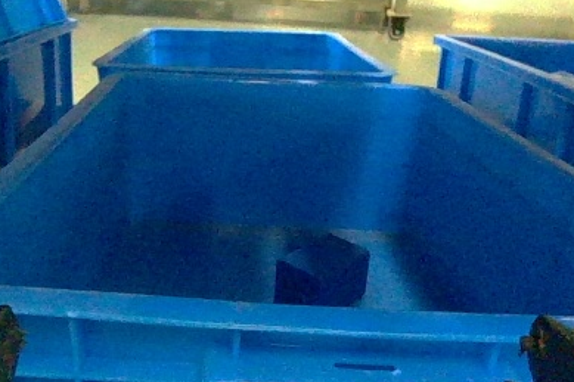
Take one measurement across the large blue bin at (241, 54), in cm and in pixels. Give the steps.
Real span ≈ 32.6 cm
Endpoints: (108, 53), (369, 56)
Span in the image = √((369 - 108)² + (56 - 53)²) = 261 px
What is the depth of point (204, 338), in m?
0.187
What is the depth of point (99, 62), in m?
0.648
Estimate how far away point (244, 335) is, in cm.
18.7
